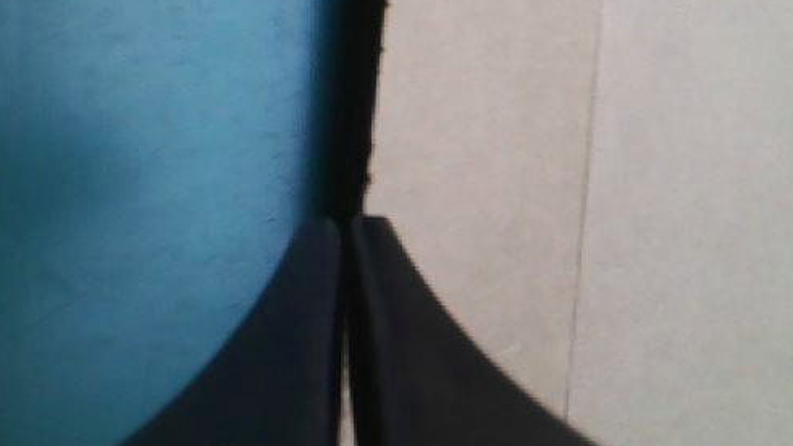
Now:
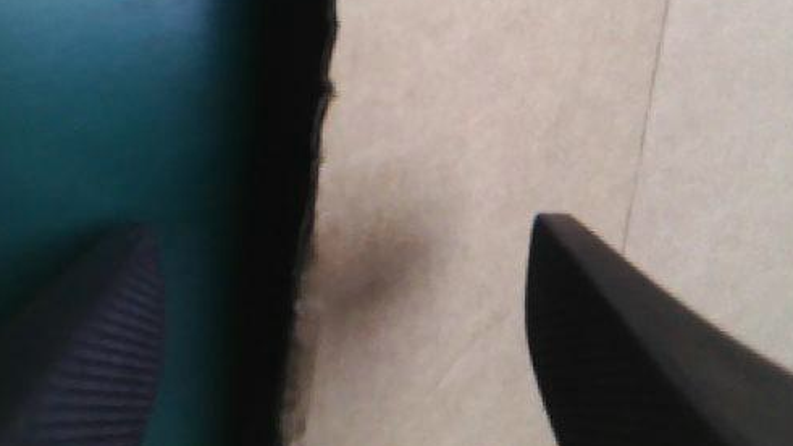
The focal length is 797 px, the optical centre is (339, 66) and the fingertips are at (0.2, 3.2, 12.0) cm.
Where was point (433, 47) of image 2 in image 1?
[428, 165]
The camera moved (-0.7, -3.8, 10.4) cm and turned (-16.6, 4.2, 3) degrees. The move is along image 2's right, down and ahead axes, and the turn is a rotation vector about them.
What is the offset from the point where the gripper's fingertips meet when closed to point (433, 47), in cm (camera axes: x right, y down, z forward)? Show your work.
Same point in image 1: (428, 165)
Lens distortion: small
Without the rotation = (428, 165) rotated by (16.6, -4.2, -3) degrees = (368, -71)
Parallax in y = -71 - 47 = -118 px
Pixels from centre = -71 - 66 = -137 px
Depth = (focal length · move down - pixels from centre · move ahead) / parallax = (797 · (-3.8) - (-137) · 10.4) / (-118) = (-3028.6 - (-1424.8)) / (-118) = -1603.8 / (-118) = 13.6 cm
Right of the camera = (x - centre x) · depth / focal length = (433 - 339) · 13.6 / 797 = 1.6 cm
Down from the camera = (y - centre y) · depth / focal length = (47 - 66) · 13.6 / 797 = -0.3 cm
Offset = (right, down, depth) - fingertips = (1.6, -0.3, 13.6) - (0.2, 3.2, 12.0) = (1.4, -3.5, 1.6) cm
If I closed now, would that point be between the fingertips? no
